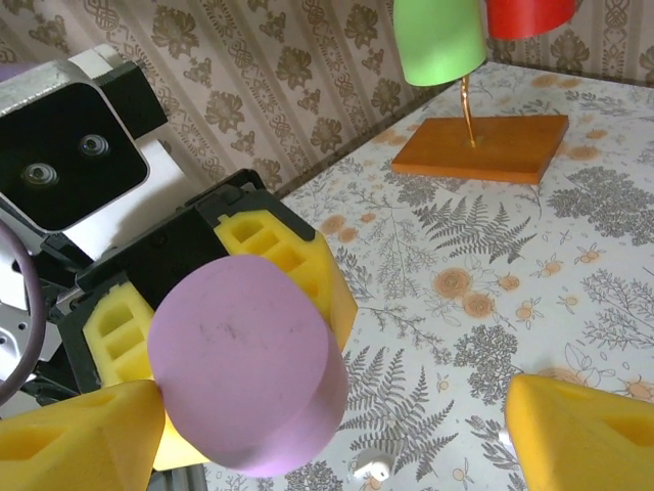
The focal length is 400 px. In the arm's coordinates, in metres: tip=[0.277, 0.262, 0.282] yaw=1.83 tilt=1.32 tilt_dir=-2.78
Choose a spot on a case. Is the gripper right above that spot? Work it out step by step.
Case: at (245, 363)
Going straight down, the gripper lands at: (335, 397)
Error right in the picture: about -0.016 m
Error up in the picture: about 0.003 m
Picture right, in the arm's axes = (cos(yaw), sin(yaw)) = (cos(1.83), sin(1.83)) = (-0.256, 0.967)
Picture up, in the arm's axes = (-sin(yaw), cos(yaw)) = (-0.967, -0.256)
Move = error right * picture right + error up * picture up = -0.016 * (-0.256, 0.967) + 0.003 * (-0.967, -0.256) = (0.001, -0.016) m
Target = tip + move = (0.277, 0.262) + (0.001, -0.016) = (0.278, 0.246) m
Distance to move = sqrt(0.001^2 + (-0.016)^2) = 0.016 m
Lined up (within 0.02 m)? 0.016 < 0.02, so yes
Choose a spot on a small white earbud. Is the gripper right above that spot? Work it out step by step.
Small white earbud: at (373, 467)
Going straight down, the gripper lands at: (335, 397)
Error right in the picture: about -0.068 m (as if seen from straight overhead; perspective puts the point's pixel right of the landing spot)
Error up in the picture: about 0.081 m (as if seen from straight overhead; perspective puts the point's pixel below the landing spot)
Picture right, in the arm's axes = (cos(yaw), sin(yaw)) = (cos(1.83), sin(1.83)) = (-0.256, 0.967)
Picture up, in the arm's axes = (-sin(yaw), cos(yaw)) = (-0.967, -0.256)
Move = error right * picture right + error up * picture up = -0.068 * (-0.256, 0.967) + 0.081 * (-0.967, -0.256) = (-0.061, -0.086) m
Target = tip + move = (0.277, 0.262) + (-0.061, -0.086) = (0.216, 0.176) m
Distance to move = sqrt((-0.061)^2 + (-0.086)^2) = 0.105 m
Lined up (within 0.02 m)? 0.105 >= 0.02, so no
